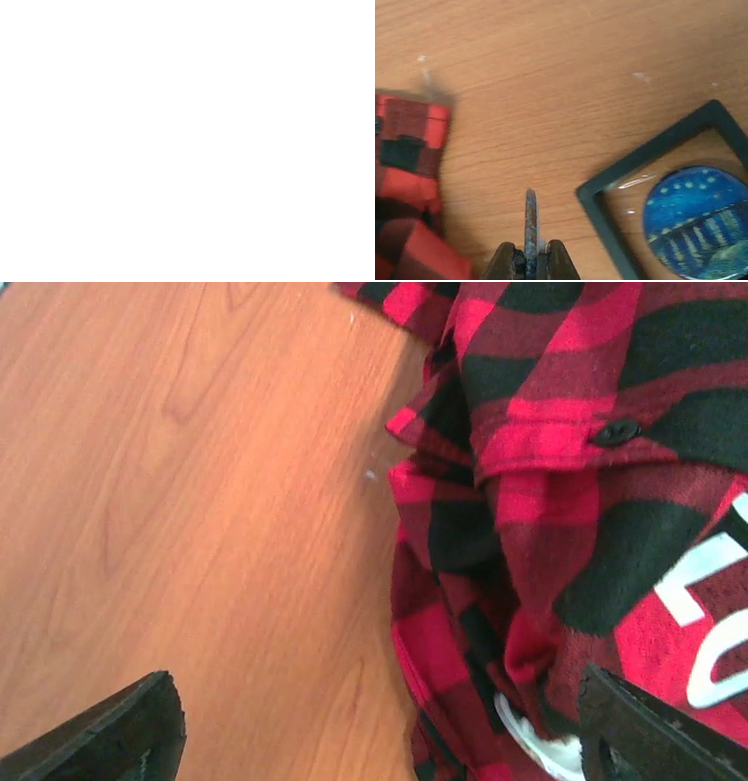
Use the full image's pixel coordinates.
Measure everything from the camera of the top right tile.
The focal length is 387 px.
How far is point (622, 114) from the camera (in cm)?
17.2
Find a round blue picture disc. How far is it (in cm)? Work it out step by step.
Position in the image: (703, 225)
Edges: (665, 266), (745, 185)
Size in pixels = sqrt((745 - 665)^2 + (266 - 185)^2) = 114 px
Actual size: about 4.2 cm
Depth = focal length * actual size / size in pixels = 387 * 4.2 / 114 = 14.3 cm
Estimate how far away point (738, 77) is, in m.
0.149
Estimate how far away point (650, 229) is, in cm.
15.3
